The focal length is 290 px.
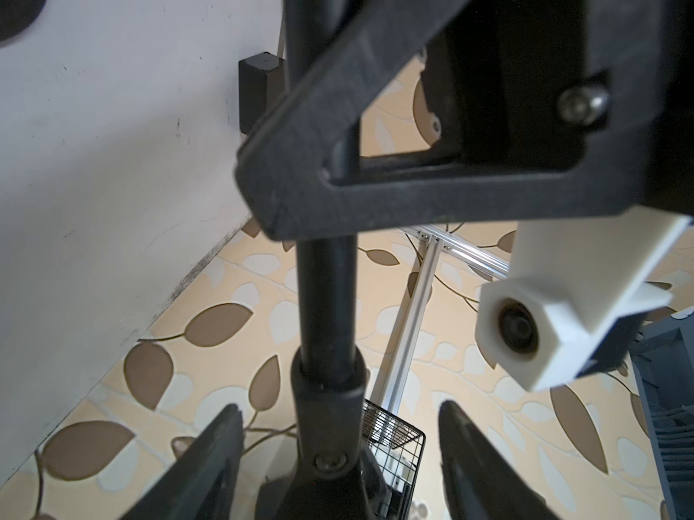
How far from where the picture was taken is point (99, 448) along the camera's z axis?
0.40 meters

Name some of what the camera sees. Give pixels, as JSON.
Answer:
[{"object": "swivel joint", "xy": [328, 386]}]

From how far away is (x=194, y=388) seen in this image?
460 millimetres

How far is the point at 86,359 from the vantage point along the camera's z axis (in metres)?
0.37

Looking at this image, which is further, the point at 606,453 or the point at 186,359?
the point at 606,453

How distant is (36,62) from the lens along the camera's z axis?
205mm

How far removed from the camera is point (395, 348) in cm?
55.7

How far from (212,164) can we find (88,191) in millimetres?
188

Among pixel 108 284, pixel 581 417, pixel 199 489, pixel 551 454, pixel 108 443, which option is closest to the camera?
pixel 199 489

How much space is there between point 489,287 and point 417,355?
1.570 feet

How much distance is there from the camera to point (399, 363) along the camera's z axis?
53.1cm

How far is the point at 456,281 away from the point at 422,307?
0.423 feet

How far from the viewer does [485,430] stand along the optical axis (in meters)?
0.51

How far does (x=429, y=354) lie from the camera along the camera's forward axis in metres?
0.56

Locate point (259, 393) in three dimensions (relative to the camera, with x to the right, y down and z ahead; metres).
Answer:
(-0.145, 0.205, 0.479)

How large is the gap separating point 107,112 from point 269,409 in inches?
16.66

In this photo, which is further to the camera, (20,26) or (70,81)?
(70,81)

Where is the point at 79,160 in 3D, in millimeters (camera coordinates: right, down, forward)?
(-250, -87, 261)
